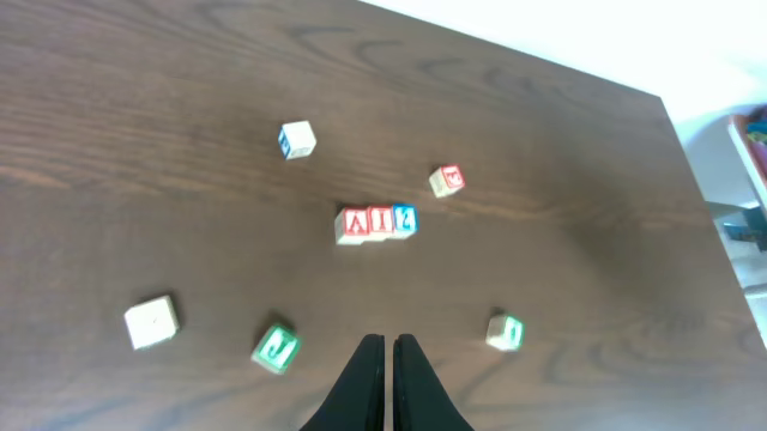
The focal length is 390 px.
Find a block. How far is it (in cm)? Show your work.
Position in the image: (150, 316)
Edges: (145, 302), (158, 342)
Span in pixels = sqrt((158 - 145)^2 + (342 - 302)^2) = 42 px
True span: about 3.4 cm
Depth = focal length * true span / span in pixels = 390 * 3.4 / 42 = 31.6 cm
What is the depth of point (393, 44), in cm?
58.5
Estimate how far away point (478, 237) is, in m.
0.525
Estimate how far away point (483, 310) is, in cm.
48.7
